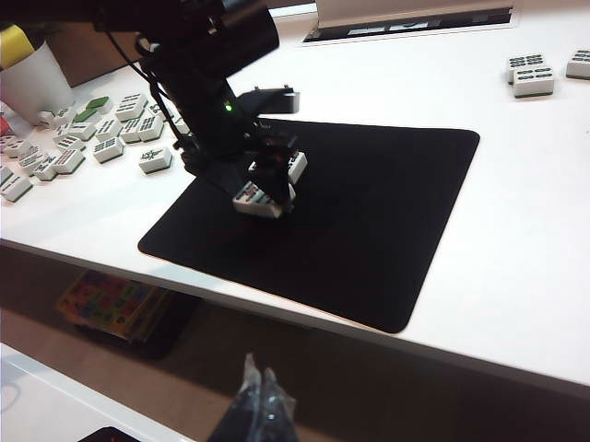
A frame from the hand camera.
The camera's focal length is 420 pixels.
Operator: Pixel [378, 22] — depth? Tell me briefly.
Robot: The depth is 80.5 cm.
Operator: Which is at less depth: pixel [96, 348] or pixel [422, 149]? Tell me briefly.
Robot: That would be pixel [422, 149].
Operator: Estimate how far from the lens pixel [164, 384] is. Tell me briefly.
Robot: I'd say 127.4 cm.
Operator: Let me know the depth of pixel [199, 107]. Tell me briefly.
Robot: 39.8 cm from the camera.
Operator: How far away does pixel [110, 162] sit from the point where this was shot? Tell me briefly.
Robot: I'd estimate 73.3 cm.
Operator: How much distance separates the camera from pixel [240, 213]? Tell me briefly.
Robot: 53.8 cm, roughly.
